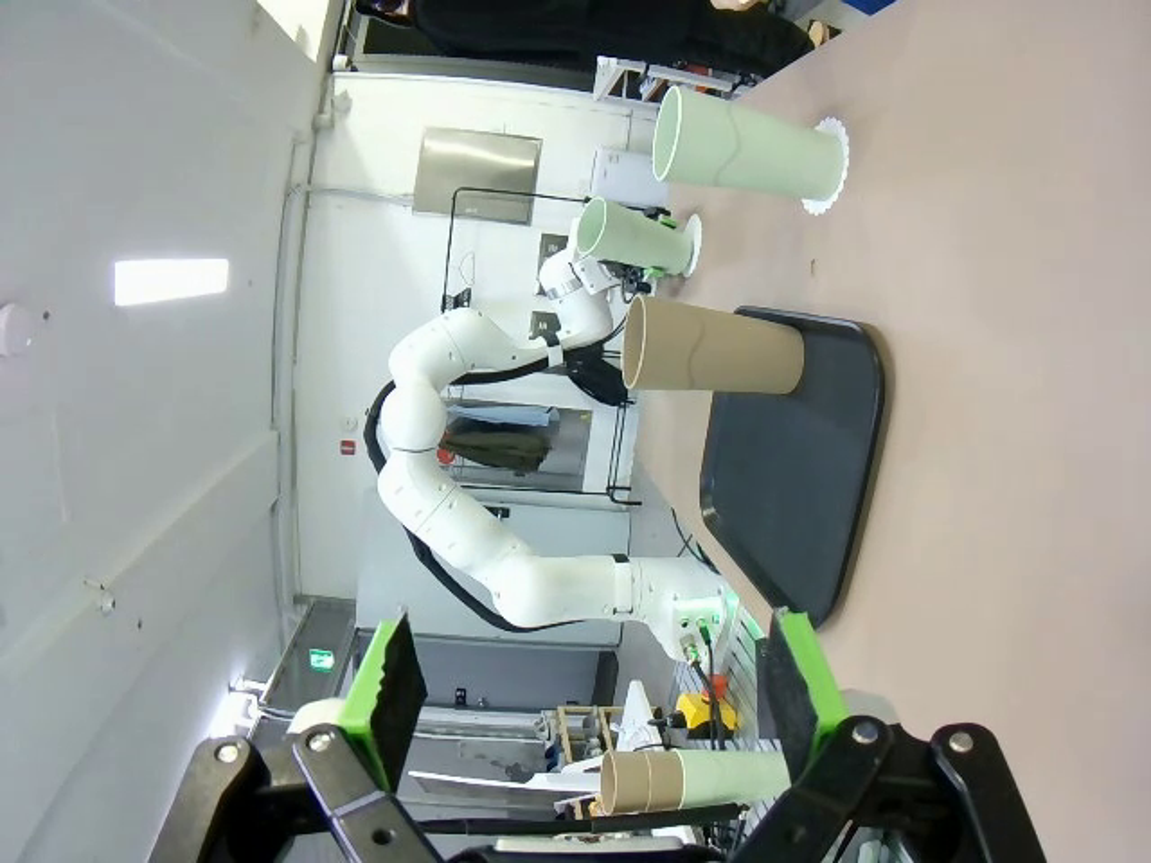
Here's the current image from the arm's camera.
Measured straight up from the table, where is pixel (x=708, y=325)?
102 mm.

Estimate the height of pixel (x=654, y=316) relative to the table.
152 mm.

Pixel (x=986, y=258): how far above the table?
0 mm.

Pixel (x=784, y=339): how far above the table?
24 mm.

